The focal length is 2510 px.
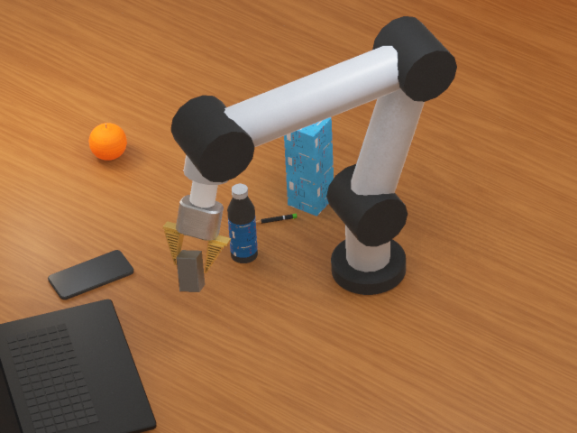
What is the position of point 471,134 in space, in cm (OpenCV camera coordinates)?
(36.3, -16.2, 498.2)

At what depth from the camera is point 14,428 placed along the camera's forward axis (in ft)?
14.379

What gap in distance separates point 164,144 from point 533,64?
2.565 ft

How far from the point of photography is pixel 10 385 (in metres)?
4.491

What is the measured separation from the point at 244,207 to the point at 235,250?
104 millimetres

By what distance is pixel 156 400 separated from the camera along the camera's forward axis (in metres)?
4.464

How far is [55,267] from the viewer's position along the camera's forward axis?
4.739 meters

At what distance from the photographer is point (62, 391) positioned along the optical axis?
4.475m

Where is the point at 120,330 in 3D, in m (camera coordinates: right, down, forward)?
(-0.308, 0.209, 4.586)

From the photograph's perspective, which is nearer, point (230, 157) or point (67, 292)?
point (230, 157)

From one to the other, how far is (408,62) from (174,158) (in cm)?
76.5

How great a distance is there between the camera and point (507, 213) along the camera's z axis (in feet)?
15.754

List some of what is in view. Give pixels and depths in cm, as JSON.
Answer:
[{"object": "bottle", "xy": [242, 225], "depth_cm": 466.3}, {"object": "phone", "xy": [90, 274], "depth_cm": 470.8}]

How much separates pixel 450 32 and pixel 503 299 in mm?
814

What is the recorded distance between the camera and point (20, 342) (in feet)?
15.000

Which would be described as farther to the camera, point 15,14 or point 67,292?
point 15,14

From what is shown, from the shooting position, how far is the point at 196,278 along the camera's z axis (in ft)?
14.612

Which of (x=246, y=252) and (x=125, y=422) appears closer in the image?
(x=125, y=422)
